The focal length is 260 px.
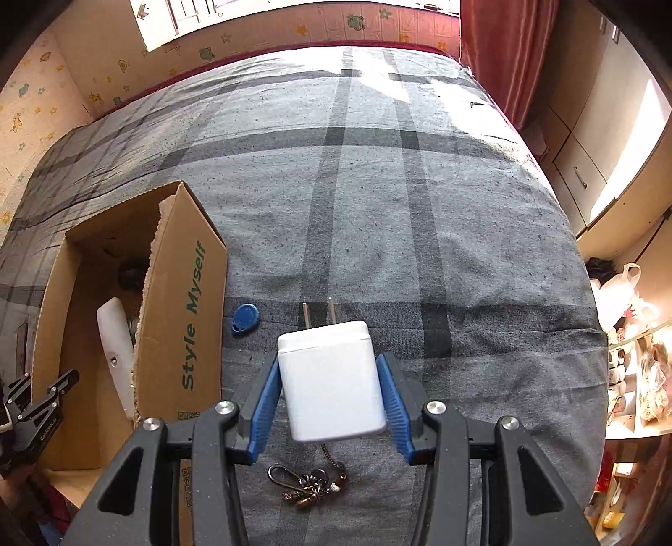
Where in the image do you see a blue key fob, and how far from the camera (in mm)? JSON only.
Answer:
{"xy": [246, 317], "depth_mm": 239}

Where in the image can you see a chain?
(308, 482)

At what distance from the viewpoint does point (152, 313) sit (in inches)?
5.44

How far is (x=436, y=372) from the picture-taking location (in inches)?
8.10

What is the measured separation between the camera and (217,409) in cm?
7.2

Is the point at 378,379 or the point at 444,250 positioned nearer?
the point at 378,379

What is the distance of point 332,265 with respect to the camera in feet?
0.851

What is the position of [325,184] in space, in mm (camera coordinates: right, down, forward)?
(-7, -134, 306)

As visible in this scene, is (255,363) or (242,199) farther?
(242,199)

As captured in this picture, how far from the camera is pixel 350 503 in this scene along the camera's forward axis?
6.58 inches

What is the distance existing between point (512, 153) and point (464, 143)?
9.2 cm

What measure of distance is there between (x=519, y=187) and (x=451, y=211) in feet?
0.463

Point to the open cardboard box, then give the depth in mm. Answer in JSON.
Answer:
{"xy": [184, 303], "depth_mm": 178}

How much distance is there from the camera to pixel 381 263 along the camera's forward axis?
254mm

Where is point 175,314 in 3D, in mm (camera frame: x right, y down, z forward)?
(-114, 17, 165)

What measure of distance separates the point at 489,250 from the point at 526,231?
0.073m

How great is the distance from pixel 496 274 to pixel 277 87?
1.908ft

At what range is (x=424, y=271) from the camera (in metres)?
0.245

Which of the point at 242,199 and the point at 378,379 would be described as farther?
the point at 242,199

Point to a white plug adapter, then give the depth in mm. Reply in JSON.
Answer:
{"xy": [331, 378], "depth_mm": 97}

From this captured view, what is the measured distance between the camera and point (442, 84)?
417mm
